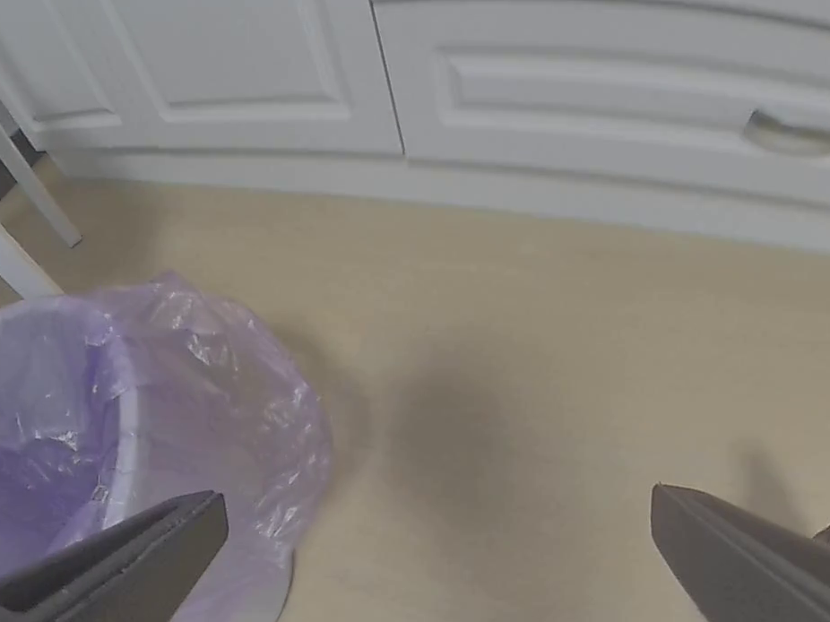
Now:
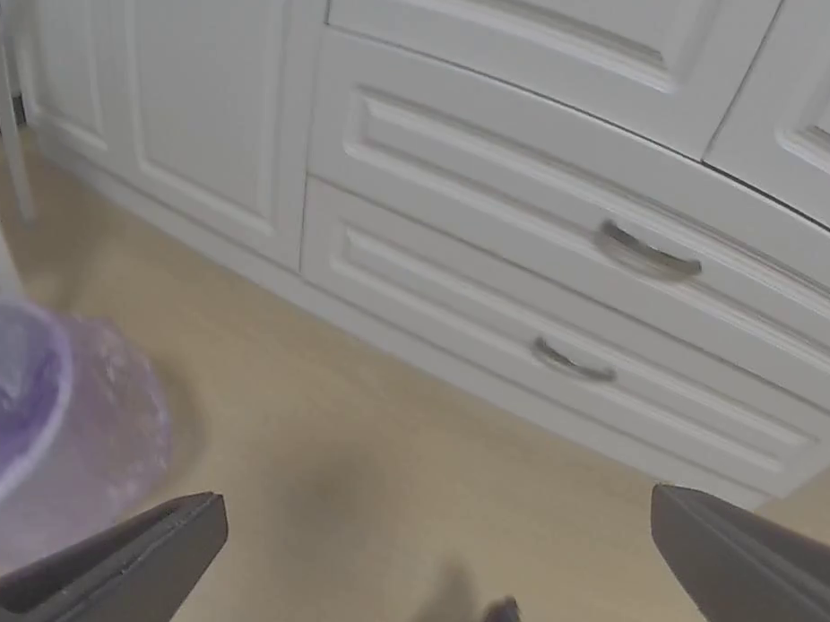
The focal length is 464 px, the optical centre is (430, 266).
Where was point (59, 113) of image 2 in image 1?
[58, 115]
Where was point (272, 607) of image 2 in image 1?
[539, 591]
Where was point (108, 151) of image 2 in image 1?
[124, 124]
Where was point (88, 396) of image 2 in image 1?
[169, 400]
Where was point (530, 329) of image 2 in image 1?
[735, 102]
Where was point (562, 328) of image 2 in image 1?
[782, 85]
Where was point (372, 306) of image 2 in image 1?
[513, 155]
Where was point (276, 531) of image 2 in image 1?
[506, 486]
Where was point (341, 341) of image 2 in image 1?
[483, 220]
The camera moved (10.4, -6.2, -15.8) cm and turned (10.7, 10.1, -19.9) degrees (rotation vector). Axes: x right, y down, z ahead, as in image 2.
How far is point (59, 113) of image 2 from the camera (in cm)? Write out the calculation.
In image 1: (58, 115)
Lens distortion: too large to triangulate
Depth by eye ≈ 74.1 cm
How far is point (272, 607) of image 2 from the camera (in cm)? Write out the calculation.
In image 1: (539, 591)
Lens distortion: too large to triangulate
Depth by eye ≈ 40.6 cm
